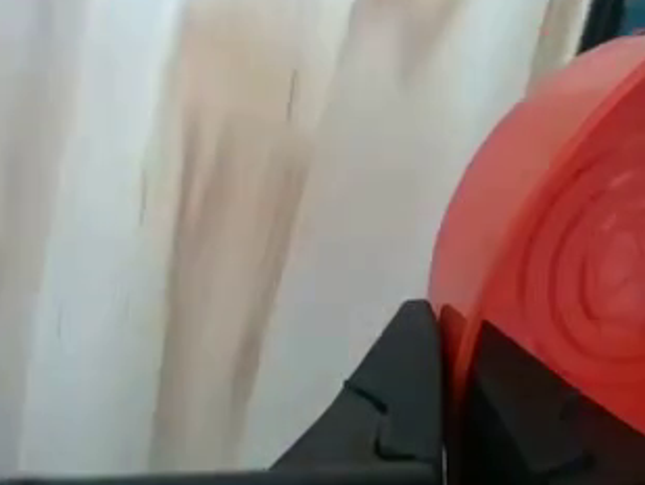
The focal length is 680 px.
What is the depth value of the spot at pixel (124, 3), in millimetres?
It's roughly 140 millimetres from the lens.
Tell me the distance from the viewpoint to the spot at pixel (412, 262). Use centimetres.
The camera is 21 centimetres from the spot at pixel (412, 262).
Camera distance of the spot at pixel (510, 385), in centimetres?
About 8 centimetres from the camera.
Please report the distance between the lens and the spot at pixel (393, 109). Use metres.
Around 0.19 metres.
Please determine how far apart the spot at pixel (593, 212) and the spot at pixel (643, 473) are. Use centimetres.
About 7 centimetres apart.
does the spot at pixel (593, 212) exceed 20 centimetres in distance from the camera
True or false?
False.
